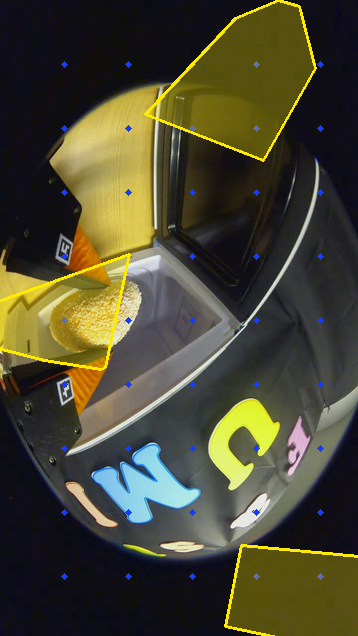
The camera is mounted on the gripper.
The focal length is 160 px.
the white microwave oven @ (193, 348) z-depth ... 17 cm
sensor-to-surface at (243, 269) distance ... 16 cm
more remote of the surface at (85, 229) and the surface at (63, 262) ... The surface at (85, 229)
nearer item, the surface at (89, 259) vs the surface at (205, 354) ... The surface at (89, 259)
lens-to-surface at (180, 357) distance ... 16 cm
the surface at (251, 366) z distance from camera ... 60 cm
